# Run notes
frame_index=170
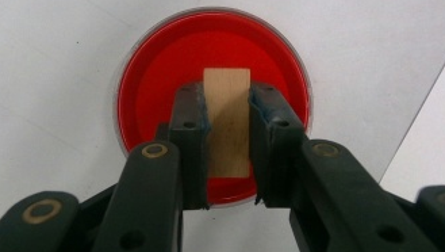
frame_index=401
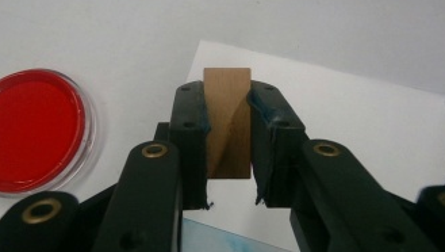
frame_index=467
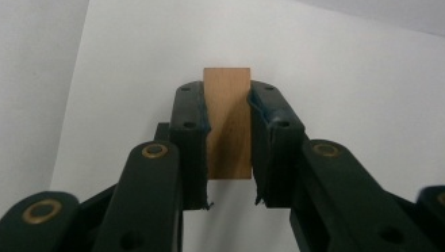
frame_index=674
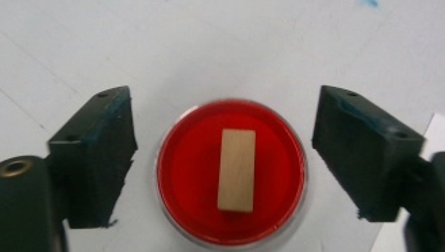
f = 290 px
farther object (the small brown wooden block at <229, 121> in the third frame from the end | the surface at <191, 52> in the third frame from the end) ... surface at <191, 52> in the third frame from the end
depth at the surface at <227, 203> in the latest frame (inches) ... 4.9
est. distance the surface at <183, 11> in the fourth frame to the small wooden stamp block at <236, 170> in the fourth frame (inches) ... 5.0
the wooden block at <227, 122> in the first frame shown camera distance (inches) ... 4.0
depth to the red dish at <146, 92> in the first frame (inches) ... 4.6
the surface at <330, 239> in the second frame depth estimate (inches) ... 2.5
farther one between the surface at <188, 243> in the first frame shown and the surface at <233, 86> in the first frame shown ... surface at <188, 243> in the first frame shown
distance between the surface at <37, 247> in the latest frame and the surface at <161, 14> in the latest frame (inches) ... 7.2
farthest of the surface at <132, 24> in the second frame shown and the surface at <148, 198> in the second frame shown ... surface at <132, 24> in the second frame shown
